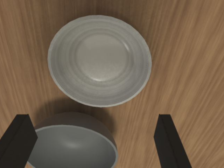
quick check: the bowl at (99,61) or the surface at (222,116) closer to cam? Answer in a sentence. Answer: The bowl at (99,61) is nearer.
Camera distance of the surface at (148,58)? Tell me briefly. Answer: Looks like 15.9 cm.
Which of the surface at (119,148) and the surface at (167,42) is the camera farther from? Answer in a sentence. Answer: The surface at (119,148) lies farther out.
For this image, determine the depth of the surface at (60,21). Answer in a sentence. Answer: Its depth is about 16.8 cm.
Find the depth of the surface at (38,61). Tell me briefly. Answer: Looks like 19.5 cm.
Depth estimate for the surface at (193,98), please. Answer in a sentence. Answer: It's roughly 22.4 cm from the lens.
How far are the surface at (60,21) and the bowl at (99,61) from each other? Answer in a sentence. Answer: That's roughly 5.8 cm.
Give me the direct distance from the surface at (167,42) to the surface at (222,116). Tell me briefly. Answer: Close to 16.1 cm.
